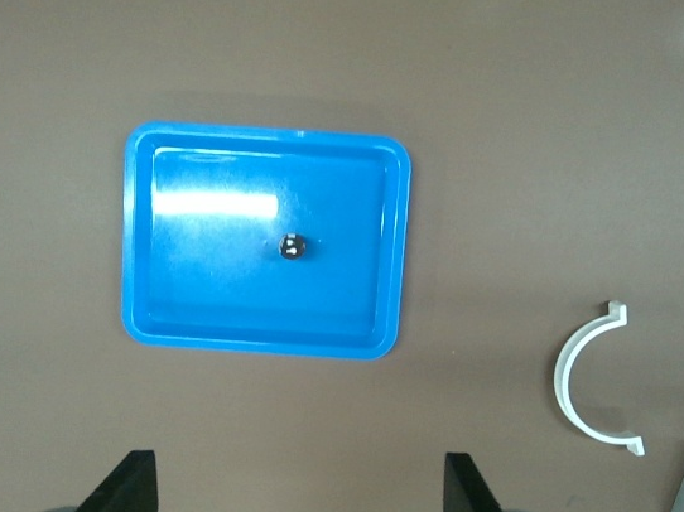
For someone being photographed and looking back at this camera, is the white curved bracket on their left or right? -> Left.
Relative to the white curved bracket, is the camera's pointing error a rightward one? -> No.
